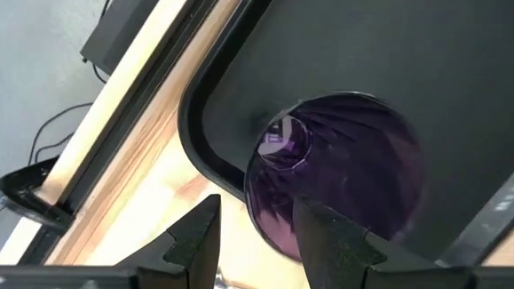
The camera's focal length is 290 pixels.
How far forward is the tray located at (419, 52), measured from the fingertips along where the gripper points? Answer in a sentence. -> Ignoring sideways offset, the tray located at (419, 52) is ahead of the fingertips along the gripper's pointing direction by 20.5 centimeters.
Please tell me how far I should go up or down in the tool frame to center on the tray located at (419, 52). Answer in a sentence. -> The up/down offset of the tray located at (419, 52) from the tool axis, in the end effector's frame, is 5.8 centimeters up.
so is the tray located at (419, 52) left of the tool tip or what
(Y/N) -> N
